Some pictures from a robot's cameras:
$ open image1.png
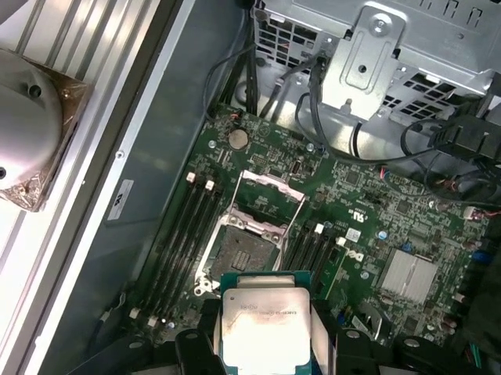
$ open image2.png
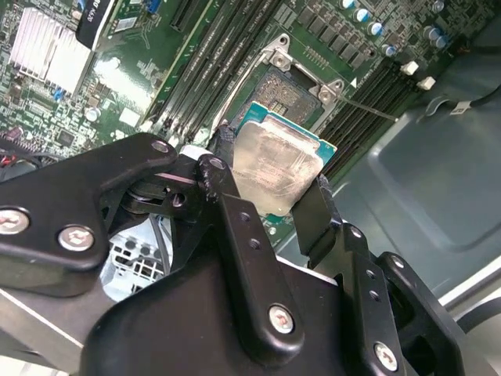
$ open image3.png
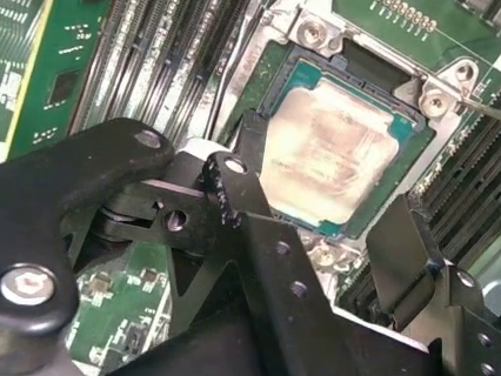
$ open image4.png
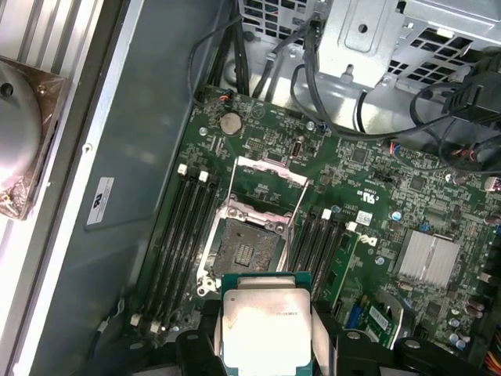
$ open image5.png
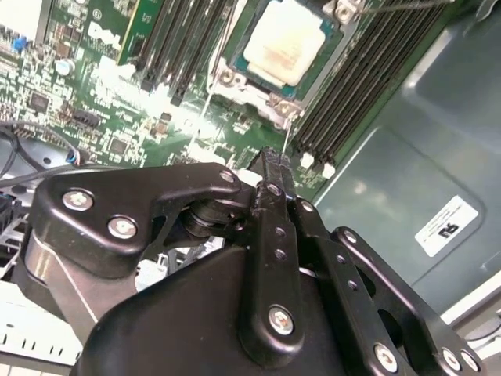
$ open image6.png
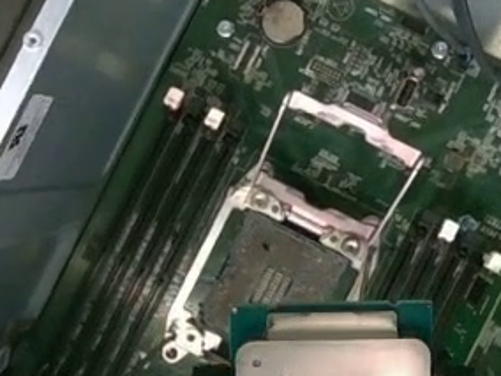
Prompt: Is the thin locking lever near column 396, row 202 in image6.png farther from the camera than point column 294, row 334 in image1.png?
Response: Yep

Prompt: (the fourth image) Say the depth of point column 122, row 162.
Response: 7.9 in

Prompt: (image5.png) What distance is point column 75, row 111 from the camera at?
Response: 8.6 in

